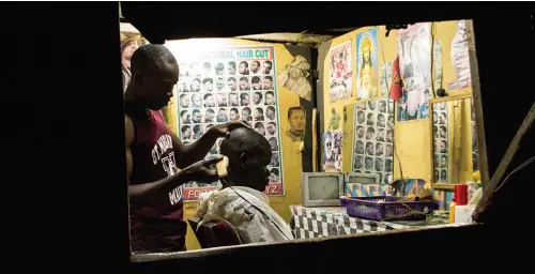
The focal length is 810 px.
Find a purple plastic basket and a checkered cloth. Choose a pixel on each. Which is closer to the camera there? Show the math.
Purple plastic basket: at (386, 208), depth ≈ 361.1 cm
Checkered cloth: at (330, 223), depth ≈ 405.0 cm
Comparison: 361.1 < 405.0
Closer to the camera: purple plastic basket
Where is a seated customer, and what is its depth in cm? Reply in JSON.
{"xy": [245, 191], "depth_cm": 309.2}
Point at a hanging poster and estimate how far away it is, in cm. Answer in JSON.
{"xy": [230, 101], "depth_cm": 480.0}
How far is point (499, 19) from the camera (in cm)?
233.7
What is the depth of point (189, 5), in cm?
215.1
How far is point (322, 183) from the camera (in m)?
4.495
